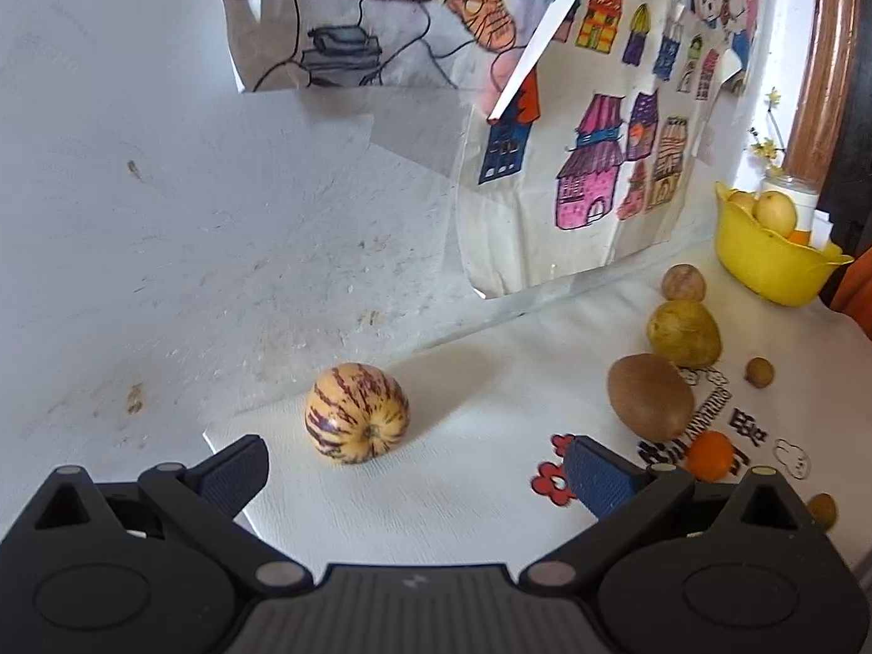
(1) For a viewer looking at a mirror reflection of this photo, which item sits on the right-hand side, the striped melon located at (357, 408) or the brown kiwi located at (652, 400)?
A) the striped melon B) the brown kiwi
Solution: A
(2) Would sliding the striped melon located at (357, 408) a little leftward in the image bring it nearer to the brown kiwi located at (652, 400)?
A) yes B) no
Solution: B
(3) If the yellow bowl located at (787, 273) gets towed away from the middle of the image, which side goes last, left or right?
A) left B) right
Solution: A
